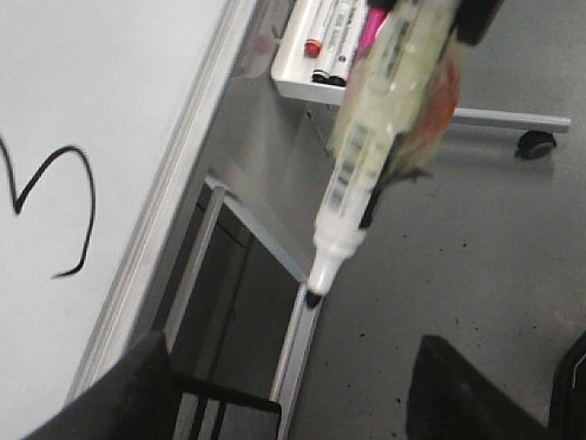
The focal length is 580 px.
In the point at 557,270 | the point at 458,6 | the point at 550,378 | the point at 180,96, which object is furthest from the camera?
the point at 557,270

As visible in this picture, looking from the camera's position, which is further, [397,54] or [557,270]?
[557,270]

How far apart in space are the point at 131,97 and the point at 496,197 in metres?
0.95

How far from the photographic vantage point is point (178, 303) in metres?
0.41

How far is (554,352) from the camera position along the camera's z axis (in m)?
0.99

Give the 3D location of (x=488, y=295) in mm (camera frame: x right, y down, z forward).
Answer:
(353, 136, 1056)

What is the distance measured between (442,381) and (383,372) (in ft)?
3.29

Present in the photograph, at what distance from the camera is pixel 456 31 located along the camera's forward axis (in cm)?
12.8

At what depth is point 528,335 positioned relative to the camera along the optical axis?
1010mm

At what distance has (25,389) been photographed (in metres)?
0.27

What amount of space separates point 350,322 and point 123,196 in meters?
0.86

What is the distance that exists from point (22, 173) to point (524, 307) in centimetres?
94.4

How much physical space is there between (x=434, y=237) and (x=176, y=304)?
2.619 feet

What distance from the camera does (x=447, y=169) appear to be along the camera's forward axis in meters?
1.17

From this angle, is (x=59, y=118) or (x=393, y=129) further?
(x=59, y=118)

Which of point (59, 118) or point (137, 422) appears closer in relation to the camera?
point (137, 422)

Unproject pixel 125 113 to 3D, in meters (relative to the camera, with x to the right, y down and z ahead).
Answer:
(-0.087, -0.055, 0.302)

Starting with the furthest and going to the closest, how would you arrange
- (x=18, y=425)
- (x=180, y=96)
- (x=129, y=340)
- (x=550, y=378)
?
(x=550, y=378) > (x=180, y=96) > (x=129, y=340) > (x=18, y=425)

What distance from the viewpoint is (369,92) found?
0.14 m

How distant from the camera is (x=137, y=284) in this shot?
0.977ft

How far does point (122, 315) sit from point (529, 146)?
1.00 m

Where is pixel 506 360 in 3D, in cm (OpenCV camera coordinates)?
(36.5, 24.0, 100.6)

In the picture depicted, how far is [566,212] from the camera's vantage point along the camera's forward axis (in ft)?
3.52
